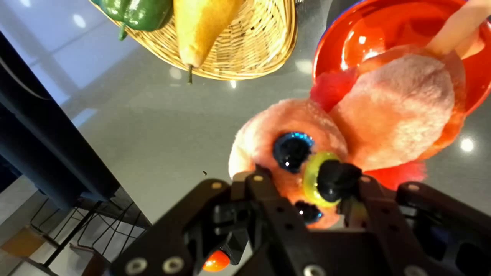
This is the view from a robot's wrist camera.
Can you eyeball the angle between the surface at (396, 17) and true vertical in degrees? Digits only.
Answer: 82
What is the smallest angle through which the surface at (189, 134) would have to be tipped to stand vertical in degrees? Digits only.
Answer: 90
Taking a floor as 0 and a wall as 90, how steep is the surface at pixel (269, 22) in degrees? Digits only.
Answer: 48
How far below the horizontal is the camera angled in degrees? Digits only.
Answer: 38
